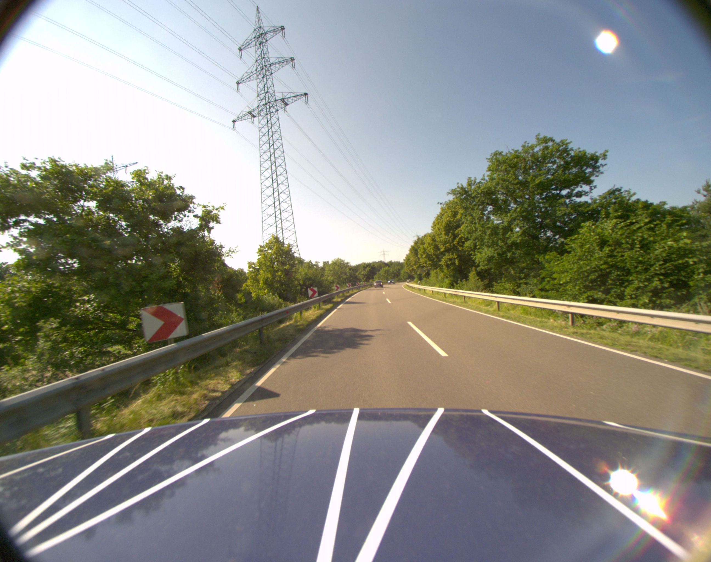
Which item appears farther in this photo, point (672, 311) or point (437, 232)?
point (437, 232)

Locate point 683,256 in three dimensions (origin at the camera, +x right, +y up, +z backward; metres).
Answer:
(10.12, 0.84, -7.74)

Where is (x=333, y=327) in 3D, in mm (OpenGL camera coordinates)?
(-836, -1582, -8992)

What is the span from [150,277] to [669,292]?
1557 cm

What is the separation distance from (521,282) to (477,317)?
247 inches

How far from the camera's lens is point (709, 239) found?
18.0 meters

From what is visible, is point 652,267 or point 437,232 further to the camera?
point 437,232

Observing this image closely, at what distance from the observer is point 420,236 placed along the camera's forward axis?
4557 centimetres

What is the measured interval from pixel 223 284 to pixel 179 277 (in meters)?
5.33

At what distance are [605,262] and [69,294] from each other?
54.4ft

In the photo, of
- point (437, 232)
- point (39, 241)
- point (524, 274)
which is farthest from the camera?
point (437, 232)

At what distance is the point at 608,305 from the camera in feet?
29.5

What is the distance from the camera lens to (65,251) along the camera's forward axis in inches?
213

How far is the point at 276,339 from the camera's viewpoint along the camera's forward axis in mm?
7543

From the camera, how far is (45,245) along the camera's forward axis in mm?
5364

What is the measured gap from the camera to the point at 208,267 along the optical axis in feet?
28.2

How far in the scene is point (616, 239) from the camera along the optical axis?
870cm

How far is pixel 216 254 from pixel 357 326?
18.0 feet

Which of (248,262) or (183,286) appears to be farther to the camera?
(248,262)

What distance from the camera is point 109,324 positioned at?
24.5ft

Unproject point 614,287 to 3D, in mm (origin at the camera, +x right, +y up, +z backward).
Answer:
(9289, -145, -8987)

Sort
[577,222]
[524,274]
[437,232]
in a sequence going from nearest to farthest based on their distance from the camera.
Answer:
[577,222]
[524,274]
[437,232]

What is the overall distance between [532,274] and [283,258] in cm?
1622
